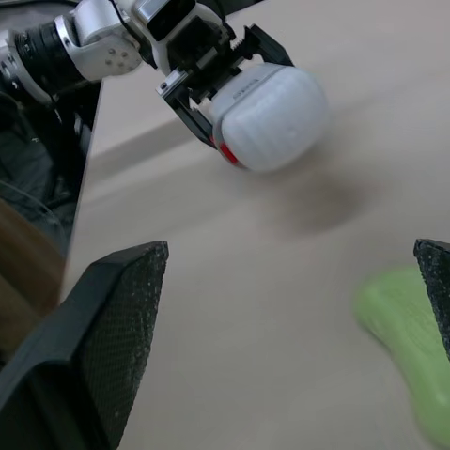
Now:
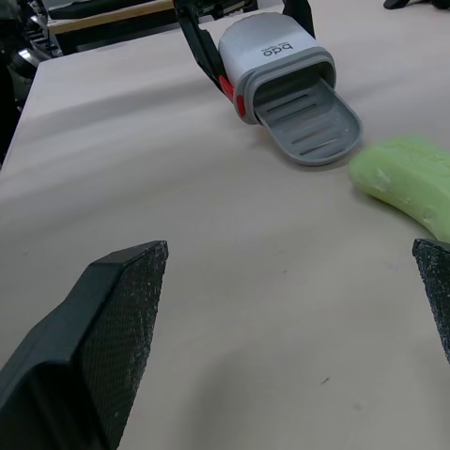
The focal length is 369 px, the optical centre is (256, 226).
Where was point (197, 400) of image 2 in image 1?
out of view
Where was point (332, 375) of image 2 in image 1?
out of view
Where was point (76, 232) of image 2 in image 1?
hidden
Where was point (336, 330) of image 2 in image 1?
out of view
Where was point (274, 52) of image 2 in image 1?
moved
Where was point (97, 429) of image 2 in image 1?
on the gripper
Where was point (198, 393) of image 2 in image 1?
out of view
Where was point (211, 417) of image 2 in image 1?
out of view
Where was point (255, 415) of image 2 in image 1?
out of view
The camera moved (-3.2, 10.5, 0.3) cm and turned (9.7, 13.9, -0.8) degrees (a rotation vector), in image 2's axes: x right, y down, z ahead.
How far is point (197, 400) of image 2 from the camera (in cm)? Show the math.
Match in image 1: out of view, so can't triangulate
Depth ≈ 11.9 cm
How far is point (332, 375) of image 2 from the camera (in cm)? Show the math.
Match in image 1: out of view, so can't triangulate
Depth ≈ 12.0 cm
